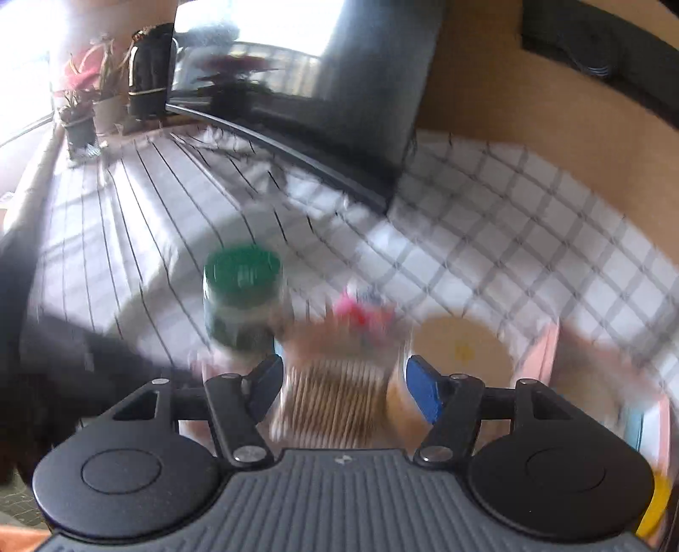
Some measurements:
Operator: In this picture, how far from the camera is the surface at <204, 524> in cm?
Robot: approx. 4 cm
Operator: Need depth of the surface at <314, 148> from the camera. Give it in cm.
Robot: approx. 35 cm
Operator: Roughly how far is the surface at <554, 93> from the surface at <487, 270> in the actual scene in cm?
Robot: approx. 22 cm
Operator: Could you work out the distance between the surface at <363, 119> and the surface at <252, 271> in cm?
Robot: approx. 18 cm
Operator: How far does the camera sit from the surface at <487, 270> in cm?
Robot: approx. 32 cm
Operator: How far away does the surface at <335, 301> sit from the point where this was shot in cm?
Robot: approx. 34 cm
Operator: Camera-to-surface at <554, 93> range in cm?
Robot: approx. 24 cm
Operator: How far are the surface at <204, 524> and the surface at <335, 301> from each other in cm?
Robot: approx. 30 cm
